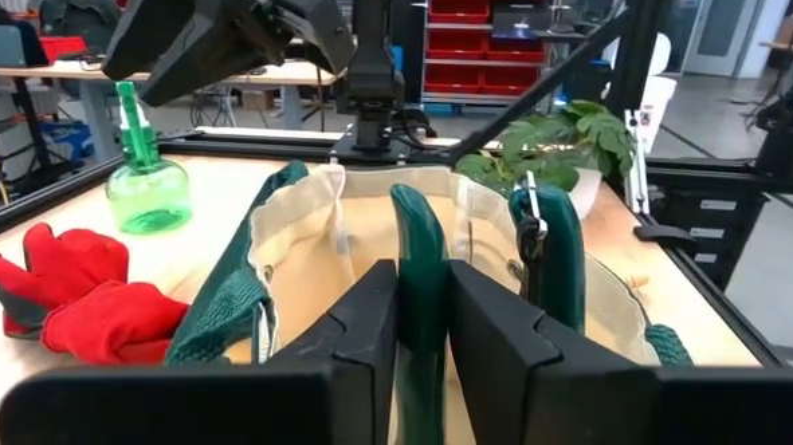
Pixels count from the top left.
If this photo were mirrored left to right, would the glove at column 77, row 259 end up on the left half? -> no
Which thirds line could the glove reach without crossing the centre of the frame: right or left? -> left
